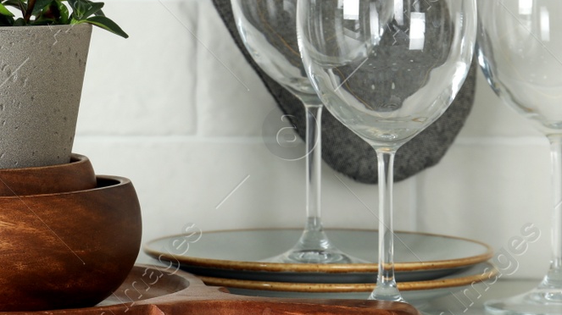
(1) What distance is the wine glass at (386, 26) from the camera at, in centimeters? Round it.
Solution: about 83 centimeters
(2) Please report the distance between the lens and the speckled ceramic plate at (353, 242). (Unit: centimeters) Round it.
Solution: about 103 centimeters
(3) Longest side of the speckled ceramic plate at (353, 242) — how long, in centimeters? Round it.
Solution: about 18 centimeters
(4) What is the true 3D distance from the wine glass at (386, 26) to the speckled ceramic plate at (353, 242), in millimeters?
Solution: about 234 millimeters
